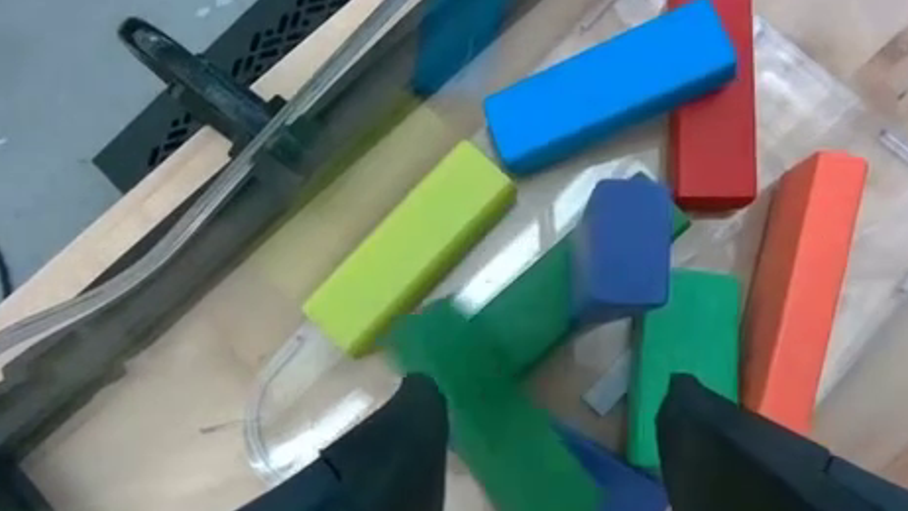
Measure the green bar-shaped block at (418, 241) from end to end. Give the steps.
Actual size ≈ 7.5 cm
Edge pixels: (326, 334), (494, 166)
Size in the image = sqrt((494 - 326)^2 + (334 - 166)^2) = 238 px
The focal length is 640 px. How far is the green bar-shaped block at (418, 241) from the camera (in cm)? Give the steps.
Depth = focal length * actual size / size in the image = 640 * 7.5 / 238 = 20.2 cm
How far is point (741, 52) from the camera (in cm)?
20.2
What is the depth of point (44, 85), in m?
0.947
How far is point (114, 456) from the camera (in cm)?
21.6
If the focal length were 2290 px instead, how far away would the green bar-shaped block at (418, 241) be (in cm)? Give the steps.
Depth = focal length * actual size / size in the image = 2290 * 7.5 / 238 = 72.2 cm
